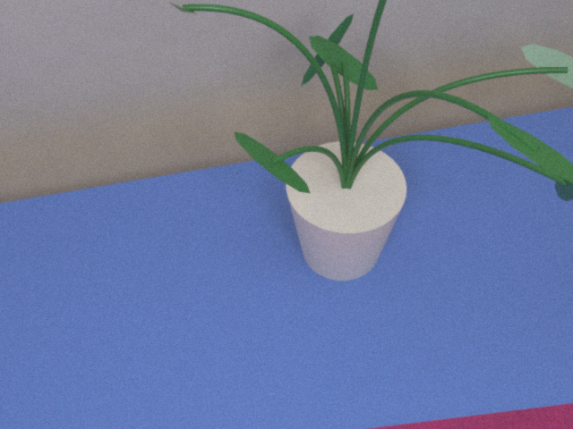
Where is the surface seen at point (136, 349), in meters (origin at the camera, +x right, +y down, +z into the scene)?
(-0.107, 0.096, 0.605)

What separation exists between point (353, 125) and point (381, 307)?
15.3 cm

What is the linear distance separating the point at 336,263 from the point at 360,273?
2.9 cm

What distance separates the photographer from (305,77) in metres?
0.58

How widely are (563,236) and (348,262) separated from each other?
18.3 cm

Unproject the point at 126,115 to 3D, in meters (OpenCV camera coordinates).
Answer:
(-0.138, -0.086, 0.732)

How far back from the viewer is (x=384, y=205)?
58.8 centimetres

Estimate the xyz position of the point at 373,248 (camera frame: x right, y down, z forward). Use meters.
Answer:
(0.063, 0.024, 0.606)

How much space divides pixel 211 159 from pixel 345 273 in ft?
0.74

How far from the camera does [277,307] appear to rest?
0.63 m

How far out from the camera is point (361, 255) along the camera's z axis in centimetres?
60.7

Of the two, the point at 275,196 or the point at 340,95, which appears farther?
the point at 275,196

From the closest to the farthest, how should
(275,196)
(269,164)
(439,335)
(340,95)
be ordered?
(269,164) < (340,95) < (439,335) < (275,196)

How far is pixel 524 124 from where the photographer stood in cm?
74.3

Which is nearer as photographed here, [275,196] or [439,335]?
[439,335]

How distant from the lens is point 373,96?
782 mm

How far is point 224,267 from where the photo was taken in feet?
2.13

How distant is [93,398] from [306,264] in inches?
7.32

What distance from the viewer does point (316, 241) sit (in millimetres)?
598

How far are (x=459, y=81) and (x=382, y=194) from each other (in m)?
0.11

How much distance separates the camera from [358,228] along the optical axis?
1.889ft

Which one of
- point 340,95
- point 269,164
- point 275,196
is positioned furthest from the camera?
point 275,196
